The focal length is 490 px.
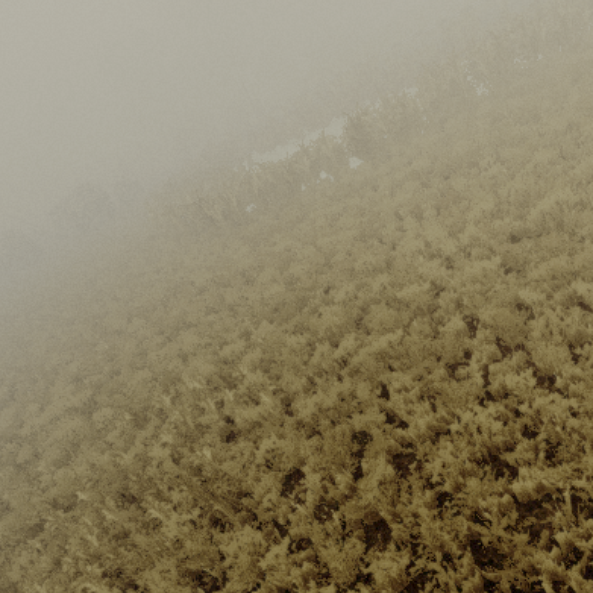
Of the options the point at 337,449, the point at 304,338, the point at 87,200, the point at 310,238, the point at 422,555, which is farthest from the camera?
the point at 87,200

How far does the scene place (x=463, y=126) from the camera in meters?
16.3

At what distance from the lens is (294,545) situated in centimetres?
588

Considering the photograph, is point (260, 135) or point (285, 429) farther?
point (260, 135)

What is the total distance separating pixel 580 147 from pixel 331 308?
721 centimetres

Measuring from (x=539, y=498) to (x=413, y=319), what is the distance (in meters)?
4.59

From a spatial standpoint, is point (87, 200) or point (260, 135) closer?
point (260, 135)

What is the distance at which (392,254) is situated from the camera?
1110 cm

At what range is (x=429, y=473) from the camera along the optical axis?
232 inches

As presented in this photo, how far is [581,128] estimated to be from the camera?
10874mm

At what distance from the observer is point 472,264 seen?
29.9ft

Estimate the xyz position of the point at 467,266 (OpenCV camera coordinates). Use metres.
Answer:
(3.24, -0.55, 8.88)

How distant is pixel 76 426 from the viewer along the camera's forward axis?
12058mm

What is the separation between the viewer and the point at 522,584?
412 cm

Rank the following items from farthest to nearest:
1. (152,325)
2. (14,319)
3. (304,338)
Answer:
(14,319) → (152,325) → (304,338)

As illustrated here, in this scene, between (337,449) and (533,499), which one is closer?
(533,499)

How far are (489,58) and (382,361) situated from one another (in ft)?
49.5

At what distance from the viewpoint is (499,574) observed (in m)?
4.33

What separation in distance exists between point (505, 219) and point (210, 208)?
14.2m

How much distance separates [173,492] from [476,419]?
4.84m

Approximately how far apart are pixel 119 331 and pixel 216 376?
871 cm

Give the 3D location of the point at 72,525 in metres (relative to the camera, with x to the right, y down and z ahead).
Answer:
(-3.97, 4.14, 8.90)
